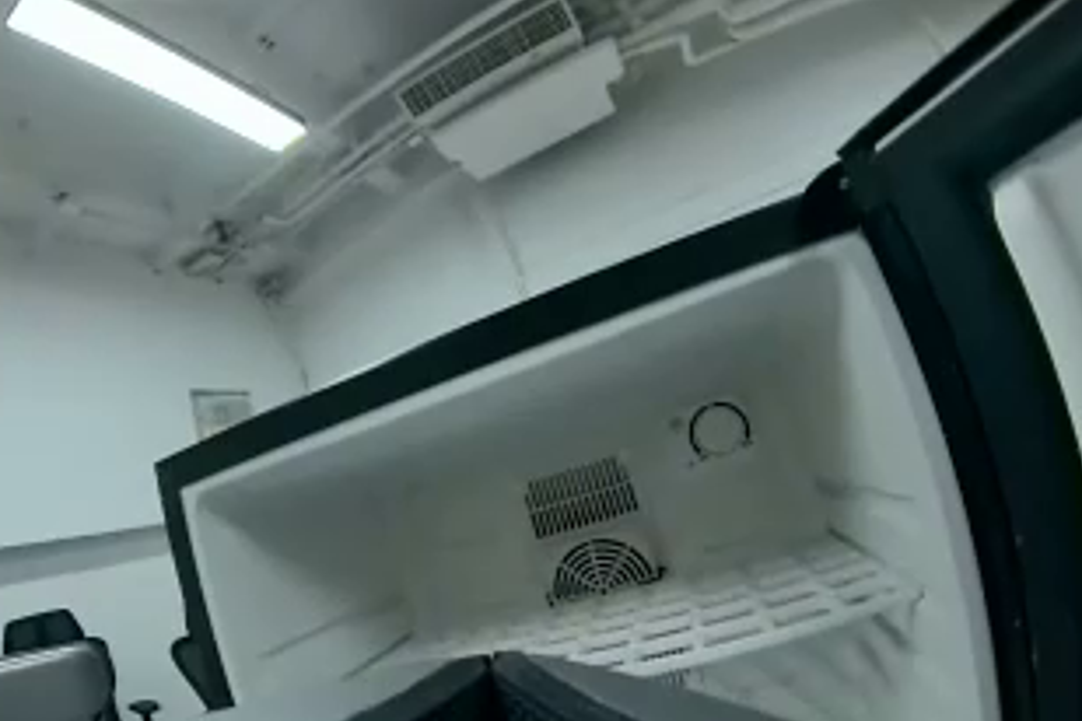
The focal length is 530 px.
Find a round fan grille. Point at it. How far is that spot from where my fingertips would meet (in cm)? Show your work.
Where the fingertips would meet: pixel (473, 656), depth ≈ 10.7 cm
Round fan grille: pixel (600, 565), depth ≈ 40.3 cm
Forward = object depth - fingertip depth = 40.3 - 10.7 = 29.6 cm
Right of the fingertips ≈ 8.1 cm
Down from the fingertips ≈ 7.1 cm
Distance = √(forward² + right² + down²) = √(29.6² + 8.1² + 7.1²) = 31.5 cm
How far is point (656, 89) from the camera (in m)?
2.543
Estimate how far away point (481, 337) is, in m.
0.235
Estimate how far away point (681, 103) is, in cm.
249.6
